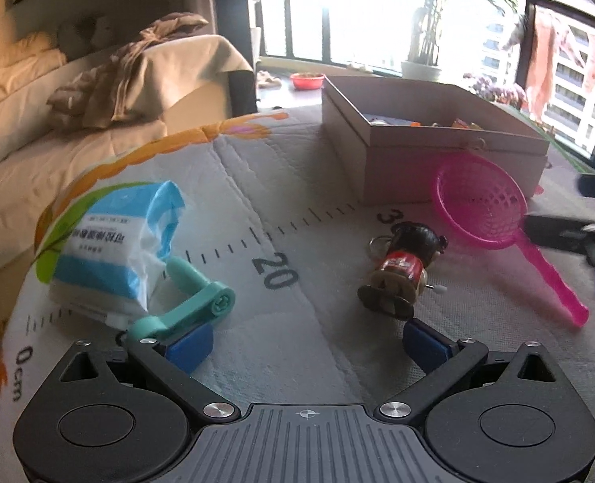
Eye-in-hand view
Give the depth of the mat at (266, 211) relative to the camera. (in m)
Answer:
0.235
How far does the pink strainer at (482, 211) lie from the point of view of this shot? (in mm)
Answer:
222
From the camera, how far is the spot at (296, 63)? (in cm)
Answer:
298.2
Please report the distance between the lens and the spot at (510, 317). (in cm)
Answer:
14.7
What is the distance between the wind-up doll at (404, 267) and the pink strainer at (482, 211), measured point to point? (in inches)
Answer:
5.3
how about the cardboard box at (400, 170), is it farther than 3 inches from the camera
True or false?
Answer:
True
